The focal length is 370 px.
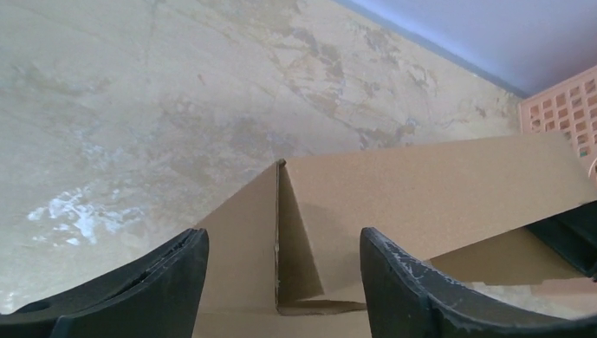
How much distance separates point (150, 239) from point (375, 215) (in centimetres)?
21.0

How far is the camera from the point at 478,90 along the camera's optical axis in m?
0.59

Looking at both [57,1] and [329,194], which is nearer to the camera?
[329,194]

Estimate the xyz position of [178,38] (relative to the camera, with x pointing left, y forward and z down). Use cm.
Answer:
(12.1, 37.4, -13.0)

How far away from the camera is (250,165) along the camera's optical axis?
1.202ft

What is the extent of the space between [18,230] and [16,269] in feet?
0.09

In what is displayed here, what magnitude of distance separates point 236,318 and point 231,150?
153 mm

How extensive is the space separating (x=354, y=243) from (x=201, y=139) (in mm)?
234

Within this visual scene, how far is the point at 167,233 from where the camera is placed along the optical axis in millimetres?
311

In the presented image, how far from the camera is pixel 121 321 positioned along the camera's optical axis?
0.08 meters

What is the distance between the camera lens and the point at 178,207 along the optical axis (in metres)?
0.32

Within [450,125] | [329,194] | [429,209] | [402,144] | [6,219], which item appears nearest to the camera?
[329,194]

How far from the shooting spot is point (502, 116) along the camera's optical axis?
1.960ft

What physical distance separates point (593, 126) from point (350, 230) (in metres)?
0.53

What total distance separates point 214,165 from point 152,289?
0.26 m

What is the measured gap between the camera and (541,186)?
0.24 meters

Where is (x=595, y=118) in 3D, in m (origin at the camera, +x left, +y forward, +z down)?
(-0.411, 0.506, -0.070)

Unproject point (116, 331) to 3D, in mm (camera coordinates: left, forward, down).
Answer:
(37, 75, 33)

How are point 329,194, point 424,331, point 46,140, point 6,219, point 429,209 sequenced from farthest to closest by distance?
point 46,140
point 6,219
point 429,209
point 329,194
point 424,331

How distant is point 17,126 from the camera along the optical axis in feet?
0.94

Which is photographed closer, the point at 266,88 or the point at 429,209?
the point at 429,209

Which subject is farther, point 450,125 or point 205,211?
point 450,125

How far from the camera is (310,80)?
43.6 centimetres
